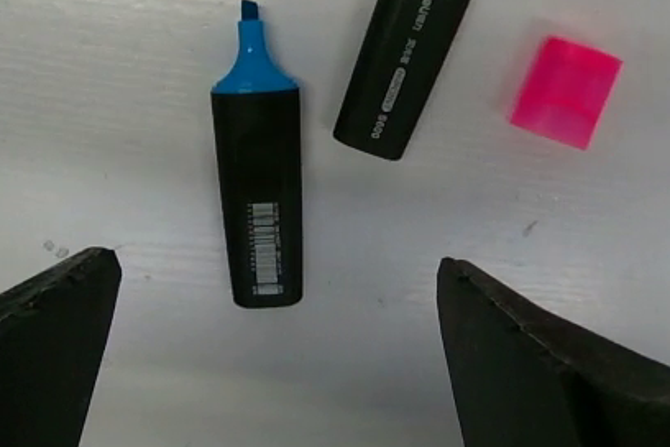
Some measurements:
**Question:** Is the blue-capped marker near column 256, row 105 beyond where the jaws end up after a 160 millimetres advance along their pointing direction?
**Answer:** nope

